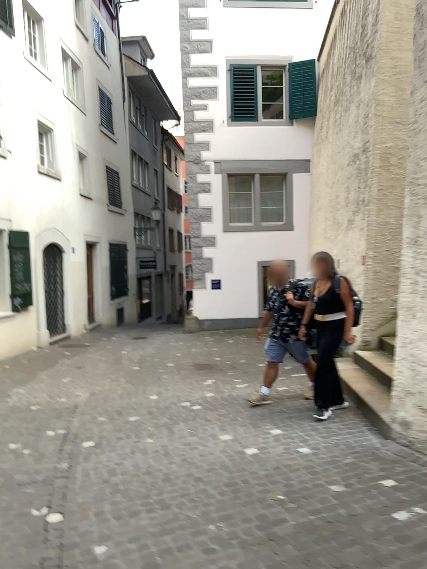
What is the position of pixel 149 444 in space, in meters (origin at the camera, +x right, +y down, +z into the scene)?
(-0.61, 1.59, 4.54)

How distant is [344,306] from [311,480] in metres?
1.89

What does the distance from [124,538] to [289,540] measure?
101cm

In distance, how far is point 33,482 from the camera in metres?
3.92

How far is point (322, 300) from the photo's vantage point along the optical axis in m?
4.74

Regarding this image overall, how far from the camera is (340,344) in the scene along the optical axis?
4.68 metres

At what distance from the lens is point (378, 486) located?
3.06 m

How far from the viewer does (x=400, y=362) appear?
152 inches

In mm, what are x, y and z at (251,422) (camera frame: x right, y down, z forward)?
(389, 1446, 4766)

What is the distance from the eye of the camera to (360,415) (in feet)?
14.7

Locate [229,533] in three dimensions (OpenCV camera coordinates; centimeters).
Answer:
(10, 148, 276)

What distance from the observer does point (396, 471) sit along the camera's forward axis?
327 cm

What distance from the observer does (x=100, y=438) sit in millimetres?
4934

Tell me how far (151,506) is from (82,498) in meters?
0.63

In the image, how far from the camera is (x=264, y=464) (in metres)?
3.66
